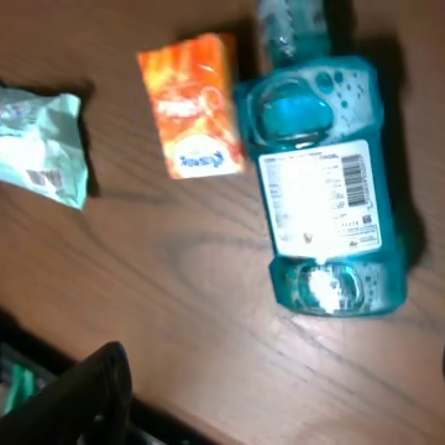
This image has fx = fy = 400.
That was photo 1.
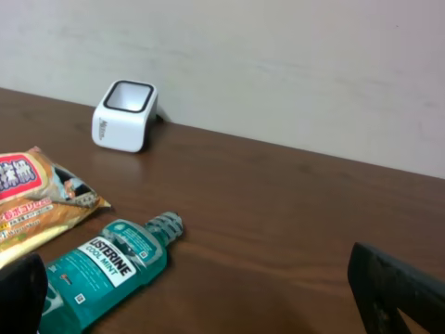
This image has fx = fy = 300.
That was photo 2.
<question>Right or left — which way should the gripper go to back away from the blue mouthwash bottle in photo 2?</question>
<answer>right</answer>
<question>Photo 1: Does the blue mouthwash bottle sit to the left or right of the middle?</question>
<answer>right</answer>
